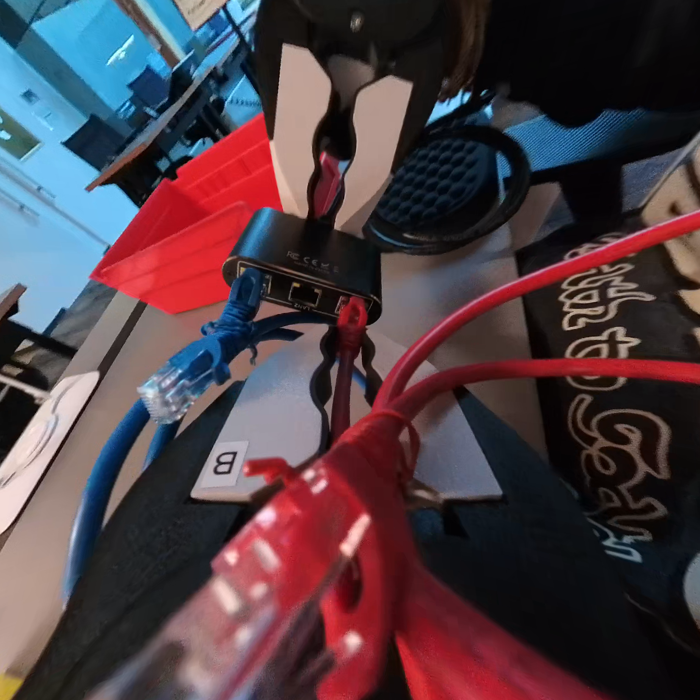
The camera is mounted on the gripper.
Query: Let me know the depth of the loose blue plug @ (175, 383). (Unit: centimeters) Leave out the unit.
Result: 8.4
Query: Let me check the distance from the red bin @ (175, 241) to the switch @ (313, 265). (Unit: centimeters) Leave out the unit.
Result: 23.0
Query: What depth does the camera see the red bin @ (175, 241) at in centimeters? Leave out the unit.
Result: 30.2
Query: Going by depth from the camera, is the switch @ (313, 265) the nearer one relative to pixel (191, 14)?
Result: yes
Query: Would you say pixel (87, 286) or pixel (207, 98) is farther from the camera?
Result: pixel (87, 286)
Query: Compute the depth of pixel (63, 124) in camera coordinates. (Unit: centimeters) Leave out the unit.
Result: 408.8
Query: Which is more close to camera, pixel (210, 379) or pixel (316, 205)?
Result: pixel (210, 379)
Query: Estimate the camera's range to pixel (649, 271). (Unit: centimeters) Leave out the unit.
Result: 15.8
